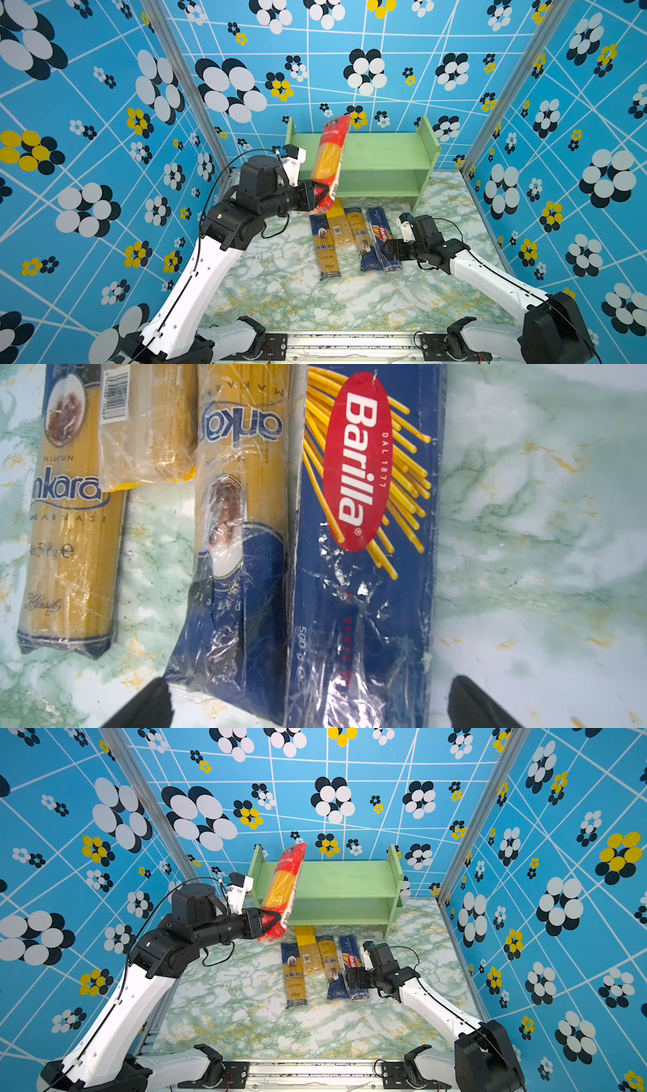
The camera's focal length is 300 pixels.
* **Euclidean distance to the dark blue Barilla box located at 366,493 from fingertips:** 0.083 meters
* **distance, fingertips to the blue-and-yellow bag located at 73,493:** 0.228 meters
